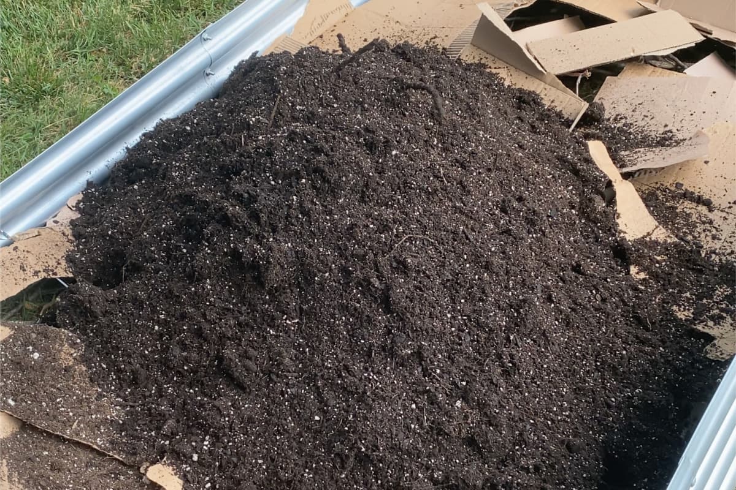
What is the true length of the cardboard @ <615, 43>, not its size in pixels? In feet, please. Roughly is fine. 1 ft.
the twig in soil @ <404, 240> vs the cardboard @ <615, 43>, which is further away The cardboard.
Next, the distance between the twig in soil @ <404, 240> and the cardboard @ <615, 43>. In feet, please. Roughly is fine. 2 ft.
